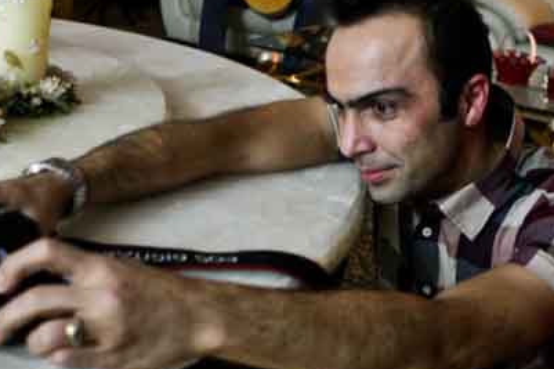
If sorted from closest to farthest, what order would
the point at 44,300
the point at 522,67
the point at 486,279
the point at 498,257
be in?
the point at 44,300 → the point at 486,279 → the point at 498,257 → the point at 522,67

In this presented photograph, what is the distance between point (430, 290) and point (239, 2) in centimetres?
354

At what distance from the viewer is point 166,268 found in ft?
2.73

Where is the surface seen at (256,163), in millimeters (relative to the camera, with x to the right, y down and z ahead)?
(-26, -27, 1141)

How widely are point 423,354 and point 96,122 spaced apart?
0.60 metres

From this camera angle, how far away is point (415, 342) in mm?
781

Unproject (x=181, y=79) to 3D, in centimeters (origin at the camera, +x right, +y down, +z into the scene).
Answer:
(-16, -18, 154)

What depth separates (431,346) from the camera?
795 millimetres

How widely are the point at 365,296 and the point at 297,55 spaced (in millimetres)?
2705

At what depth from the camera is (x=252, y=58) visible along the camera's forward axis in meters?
4.65

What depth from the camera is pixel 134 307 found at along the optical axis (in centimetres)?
68

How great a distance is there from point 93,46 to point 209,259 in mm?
966

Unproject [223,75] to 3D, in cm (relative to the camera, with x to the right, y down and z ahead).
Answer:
(-10, -20, 159)

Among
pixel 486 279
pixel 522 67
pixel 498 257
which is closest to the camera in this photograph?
pixel 486 279

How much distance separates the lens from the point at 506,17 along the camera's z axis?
4266 millimetres

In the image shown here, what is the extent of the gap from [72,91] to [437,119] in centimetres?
54

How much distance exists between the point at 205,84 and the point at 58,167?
61cm

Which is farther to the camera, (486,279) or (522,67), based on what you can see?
(522,67)

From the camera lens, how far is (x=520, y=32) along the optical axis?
13.8 feet

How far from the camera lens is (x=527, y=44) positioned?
163 inches

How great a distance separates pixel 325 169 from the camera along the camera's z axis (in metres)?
1.19

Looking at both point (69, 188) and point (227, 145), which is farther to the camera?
point (227, 145)

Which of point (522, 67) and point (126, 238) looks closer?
point (126, 238)
